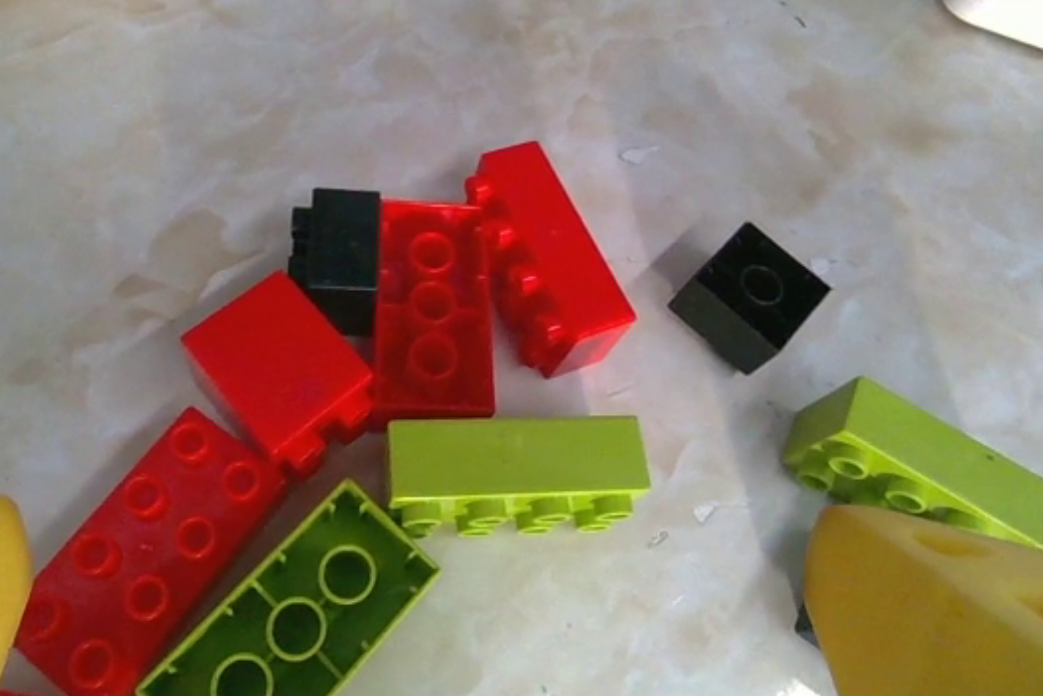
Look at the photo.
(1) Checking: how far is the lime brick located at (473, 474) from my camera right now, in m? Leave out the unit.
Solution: 0.185
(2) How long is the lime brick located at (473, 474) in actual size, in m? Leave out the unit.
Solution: 0.063
